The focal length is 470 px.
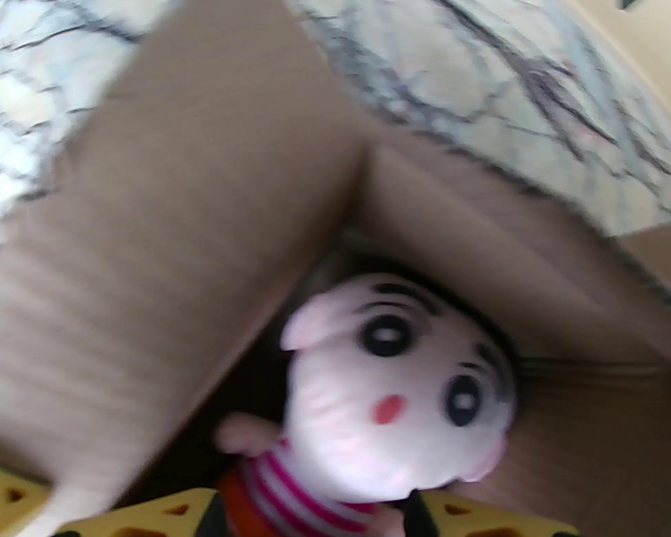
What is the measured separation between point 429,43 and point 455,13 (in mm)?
44

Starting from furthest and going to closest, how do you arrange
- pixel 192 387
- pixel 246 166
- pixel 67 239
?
pixel 192 387 > pixel 246 166 > pixel 67 239

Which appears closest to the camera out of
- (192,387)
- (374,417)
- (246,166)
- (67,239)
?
(67,239)

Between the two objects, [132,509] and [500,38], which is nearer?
[132,509]

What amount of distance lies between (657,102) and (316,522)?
0.450 meters

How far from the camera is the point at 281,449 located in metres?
0.189

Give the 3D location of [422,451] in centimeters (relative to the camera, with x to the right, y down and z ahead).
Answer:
(3.4, 7.1, 16.7)

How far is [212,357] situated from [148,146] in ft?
0.204

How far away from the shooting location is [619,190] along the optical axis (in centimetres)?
31.4

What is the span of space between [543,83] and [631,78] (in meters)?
0.119

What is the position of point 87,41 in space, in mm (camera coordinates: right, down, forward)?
(-195, -177, 290)

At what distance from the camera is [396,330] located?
18.1 centimetres

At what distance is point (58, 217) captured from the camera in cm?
6.8

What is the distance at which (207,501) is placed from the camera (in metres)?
0.084

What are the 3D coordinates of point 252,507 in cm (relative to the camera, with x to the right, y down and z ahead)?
(-3.6, 10.7, 18.3)

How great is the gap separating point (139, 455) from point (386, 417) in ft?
0.304

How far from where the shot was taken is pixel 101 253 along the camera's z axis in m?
0.077

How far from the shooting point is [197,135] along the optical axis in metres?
0.082

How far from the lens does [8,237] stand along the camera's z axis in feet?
0.207

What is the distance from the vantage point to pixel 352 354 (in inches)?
6.96

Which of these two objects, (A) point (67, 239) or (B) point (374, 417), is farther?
(B) point (374, 417)

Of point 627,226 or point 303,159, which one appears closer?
point 303,159

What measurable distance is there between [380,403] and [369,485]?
0.116 feet
